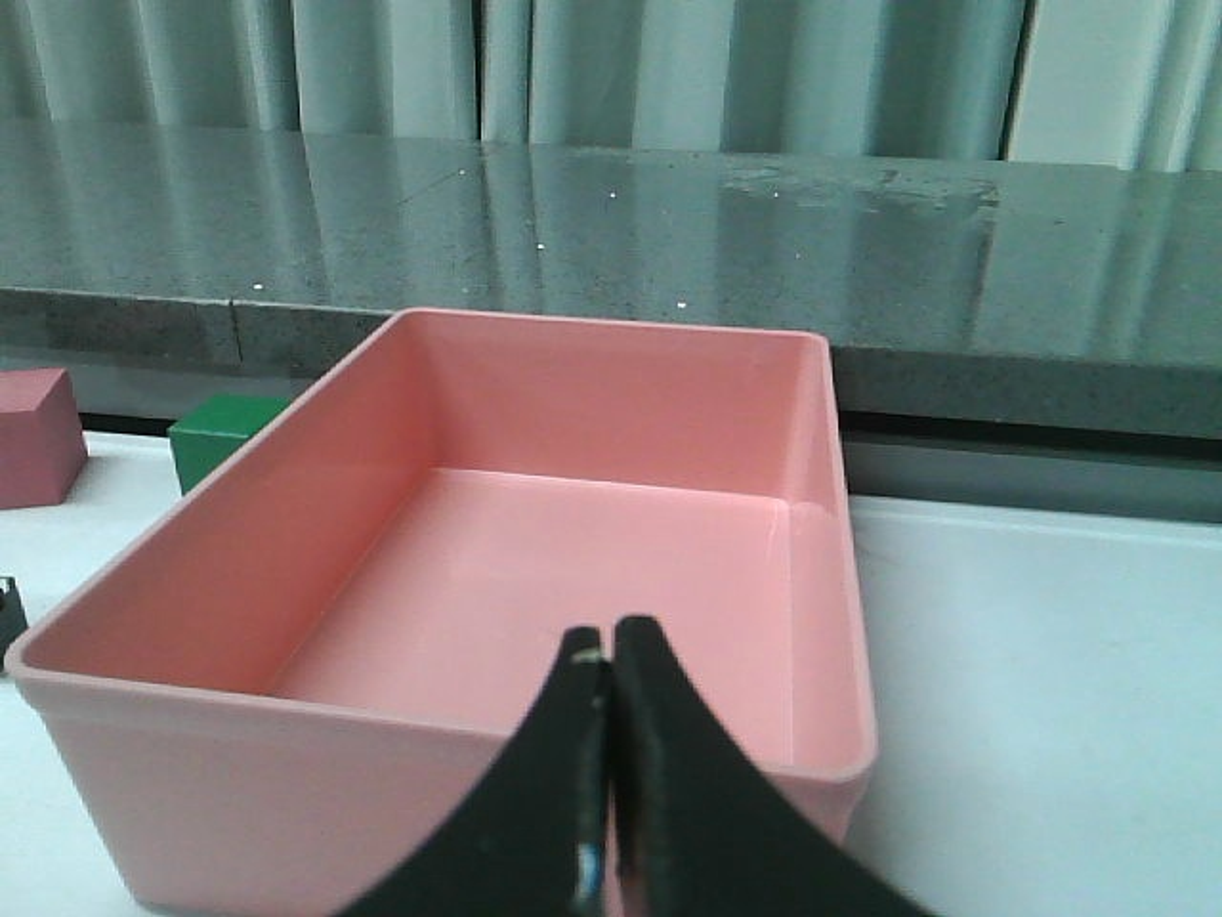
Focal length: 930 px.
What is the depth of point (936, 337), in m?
0.519
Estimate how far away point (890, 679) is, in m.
0.403
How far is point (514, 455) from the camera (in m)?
0.547
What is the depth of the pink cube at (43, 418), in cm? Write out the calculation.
Real span ≈ 7.7 cm
Opposite edges: (43, 369), (43, 505)
Span in pixels = 505 - 369 = 136 px
Depth = focal length × real span / span in pixels = 930 × 7.7 / 136 = 52.7 cm
